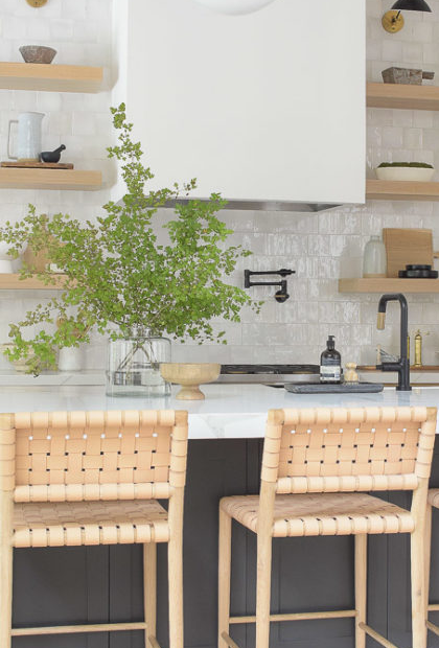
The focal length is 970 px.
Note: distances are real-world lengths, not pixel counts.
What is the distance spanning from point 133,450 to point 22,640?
0.79 metres

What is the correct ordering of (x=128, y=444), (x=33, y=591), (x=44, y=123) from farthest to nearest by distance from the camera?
1. (x=44, y=123)
2. (x=33, y=591)
3. (x=128, y=444)

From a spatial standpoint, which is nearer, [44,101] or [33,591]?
[33,591]

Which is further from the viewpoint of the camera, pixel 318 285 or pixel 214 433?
pixel 318 285

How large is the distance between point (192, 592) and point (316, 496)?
1.57 ft

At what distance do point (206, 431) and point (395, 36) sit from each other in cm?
338

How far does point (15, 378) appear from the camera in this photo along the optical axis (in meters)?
4.45

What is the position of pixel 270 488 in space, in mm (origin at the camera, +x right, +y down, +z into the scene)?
(122, 396, 2332)

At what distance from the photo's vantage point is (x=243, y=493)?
285cm

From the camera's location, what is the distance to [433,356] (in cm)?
525

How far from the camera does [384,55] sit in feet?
17.1

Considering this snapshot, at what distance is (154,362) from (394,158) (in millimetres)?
2655

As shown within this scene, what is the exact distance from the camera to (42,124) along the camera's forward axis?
187 inches

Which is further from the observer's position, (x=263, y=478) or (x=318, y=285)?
(x=318, y=285)

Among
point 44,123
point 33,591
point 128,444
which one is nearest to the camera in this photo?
point 128,444

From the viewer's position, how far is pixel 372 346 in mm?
5178

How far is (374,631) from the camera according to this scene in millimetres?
2824

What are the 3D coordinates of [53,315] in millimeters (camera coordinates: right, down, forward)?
(-830, -45, 4864)

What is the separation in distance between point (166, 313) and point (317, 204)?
1.83 m

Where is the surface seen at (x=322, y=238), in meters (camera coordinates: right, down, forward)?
(0.55, -0.45, 5.15)

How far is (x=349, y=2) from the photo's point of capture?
447 centimetres

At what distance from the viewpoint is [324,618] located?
113 inches

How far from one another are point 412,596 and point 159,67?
2709mm
